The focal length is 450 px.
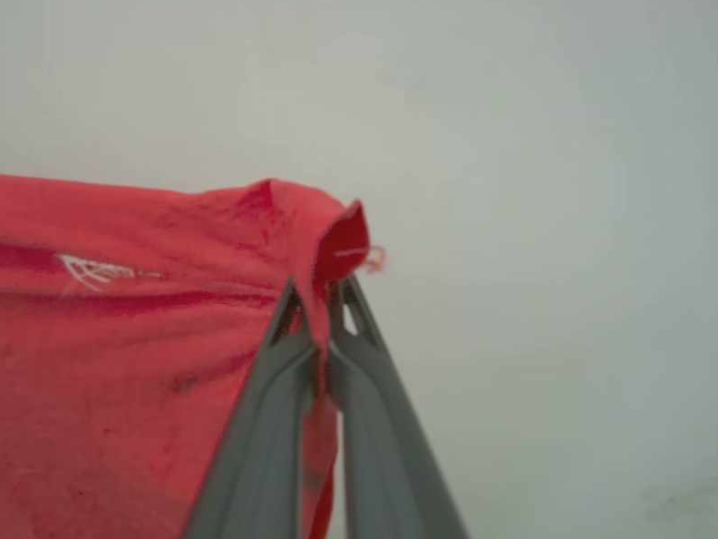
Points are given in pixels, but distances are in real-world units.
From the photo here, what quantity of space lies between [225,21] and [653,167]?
0.33 meters

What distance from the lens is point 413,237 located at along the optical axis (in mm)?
362

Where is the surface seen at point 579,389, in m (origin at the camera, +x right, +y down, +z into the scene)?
(0.186, 0.102, 0.398)

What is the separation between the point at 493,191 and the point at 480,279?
7.2 centimetres

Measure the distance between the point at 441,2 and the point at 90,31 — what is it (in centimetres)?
26.1

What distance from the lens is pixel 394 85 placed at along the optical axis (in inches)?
12.87

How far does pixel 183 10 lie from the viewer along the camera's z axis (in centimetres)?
30.6

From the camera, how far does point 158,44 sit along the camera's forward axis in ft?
1.03

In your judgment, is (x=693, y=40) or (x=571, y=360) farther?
(x=571, y=360)

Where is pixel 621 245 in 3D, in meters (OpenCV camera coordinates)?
(0.198, -0.019, 0.355)

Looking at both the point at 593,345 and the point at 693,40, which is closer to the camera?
the point at 693,40

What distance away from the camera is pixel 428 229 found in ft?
1.18

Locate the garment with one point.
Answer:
(8,366)

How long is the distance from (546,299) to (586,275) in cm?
3.5

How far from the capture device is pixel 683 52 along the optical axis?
31.3 cm

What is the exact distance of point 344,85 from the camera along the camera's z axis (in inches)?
12.88

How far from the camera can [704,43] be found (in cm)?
31.1
